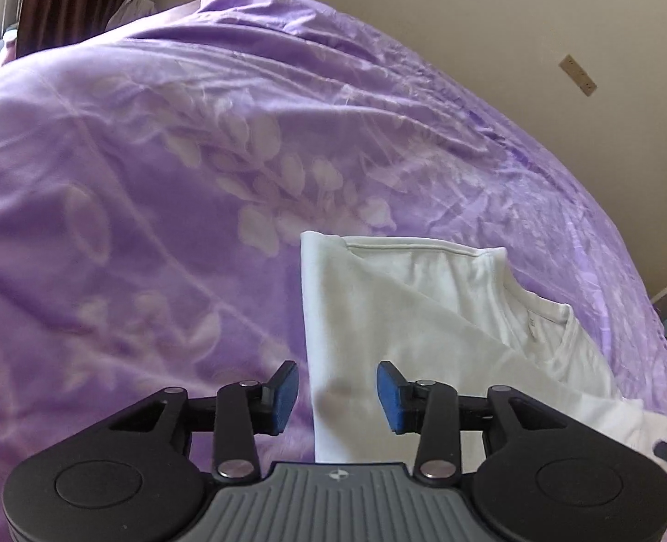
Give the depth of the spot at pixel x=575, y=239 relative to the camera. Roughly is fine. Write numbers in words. Fifty-nine centimetres.
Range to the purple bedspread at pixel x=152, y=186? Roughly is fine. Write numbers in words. Eighteen centimetres.
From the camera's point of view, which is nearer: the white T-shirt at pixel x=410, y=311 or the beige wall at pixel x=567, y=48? The white T-shirt.
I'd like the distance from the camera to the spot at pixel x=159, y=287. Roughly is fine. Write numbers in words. Seventeen centimetres.
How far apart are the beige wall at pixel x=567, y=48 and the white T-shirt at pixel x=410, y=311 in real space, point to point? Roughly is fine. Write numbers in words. One hundred seventy-eight centimetres.
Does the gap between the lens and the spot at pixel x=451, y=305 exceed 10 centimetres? Yep.
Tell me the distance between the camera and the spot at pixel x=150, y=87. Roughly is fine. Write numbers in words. Nineteen centimetres.
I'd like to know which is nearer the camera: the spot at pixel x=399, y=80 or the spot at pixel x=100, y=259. The spot at pixel x=100, y=259.
